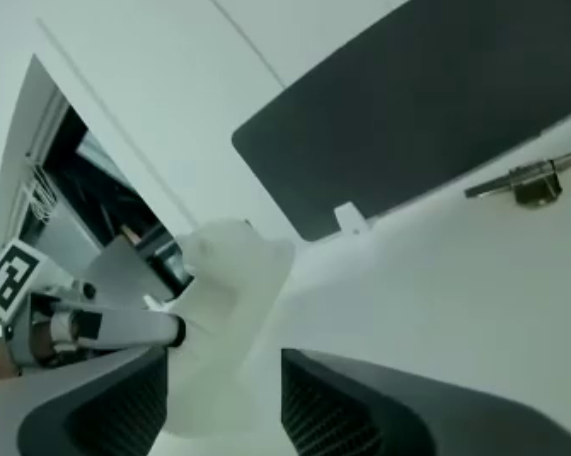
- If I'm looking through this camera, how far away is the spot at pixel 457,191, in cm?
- It's 36.5 centimetres away.
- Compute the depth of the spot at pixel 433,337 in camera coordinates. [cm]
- It's about 22.6 centimetres away.
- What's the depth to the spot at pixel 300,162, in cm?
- About 40.8 centimetres.
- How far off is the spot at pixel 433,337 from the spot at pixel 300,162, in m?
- That's roughly 0.296 metres.
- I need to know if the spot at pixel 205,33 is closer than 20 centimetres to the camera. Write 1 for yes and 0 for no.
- 0
